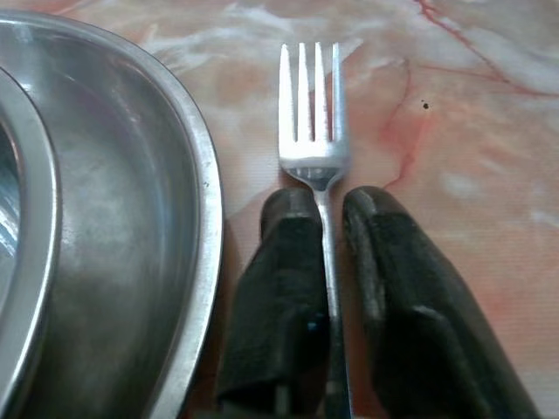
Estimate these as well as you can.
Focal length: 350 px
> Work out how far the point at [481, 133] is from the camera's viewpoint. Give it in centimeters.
13.8 cm
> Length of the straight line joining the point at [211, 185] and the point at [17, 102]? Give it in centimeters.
5.0 cm
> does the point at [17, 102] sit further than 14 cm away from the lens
nope
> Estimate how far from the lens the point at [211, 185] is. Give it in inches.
3.4 in
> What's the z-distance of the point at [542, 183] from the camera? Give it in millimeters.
125 mm
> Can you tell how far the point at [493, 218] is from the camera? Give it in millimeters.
116 mm
